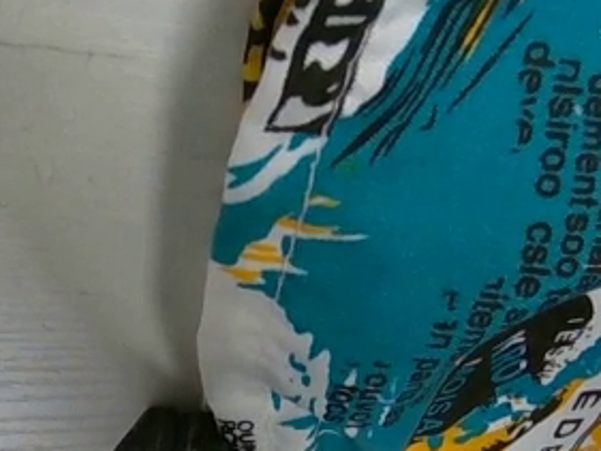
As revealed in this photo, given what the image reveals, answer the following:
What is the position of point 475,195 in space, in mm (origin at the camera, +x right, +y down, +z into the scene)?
(23, -4, 116)

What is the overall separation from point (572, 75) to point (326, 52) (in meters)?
0.03

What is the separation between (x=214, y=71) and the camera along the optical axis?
104mm

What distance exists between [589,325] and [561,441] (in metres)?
0.04

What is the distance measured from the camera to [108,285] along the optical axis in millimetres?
122

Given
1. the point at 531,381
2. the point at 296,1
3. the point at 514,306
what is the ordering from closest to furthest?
1. the point at 296,1
2. the point at 514,306
3. the point at 531,381

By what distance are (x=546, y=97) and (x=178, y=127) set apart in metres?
0.04

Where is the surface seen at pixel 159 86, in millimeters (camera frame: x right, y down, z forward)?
(-17, -17, 103)

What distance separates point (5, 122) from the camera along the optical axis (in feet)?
0.33

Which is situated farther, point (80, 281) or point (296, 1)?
point (80, 281)

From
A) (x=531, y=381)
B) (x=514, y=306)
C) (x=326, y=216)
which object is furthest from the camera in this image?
(x=531, y=381)

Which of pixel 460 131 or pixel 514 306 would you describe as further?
pixel 514 306

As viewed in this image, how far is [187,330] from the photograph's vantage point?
0.13 m

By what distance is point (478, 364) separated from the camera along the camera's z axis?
0.482 feet

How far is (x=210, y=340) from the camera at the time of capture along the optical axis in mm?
124

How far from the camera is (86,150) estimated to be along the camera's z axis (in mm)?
106

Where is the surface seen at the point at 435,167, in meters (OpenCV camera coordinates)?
(0.017, -0.007, 0.111)

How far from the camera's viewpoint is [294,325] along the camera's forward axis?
0.401 feet

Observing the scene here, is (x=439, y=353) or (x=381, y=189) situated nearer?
(x=381, y=189)

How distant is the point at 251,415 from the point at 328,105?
0.06 metres

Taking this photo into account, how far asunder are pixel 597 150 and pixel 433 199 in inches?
0.91

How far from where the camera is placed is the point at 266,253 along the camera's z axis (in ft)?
0.37
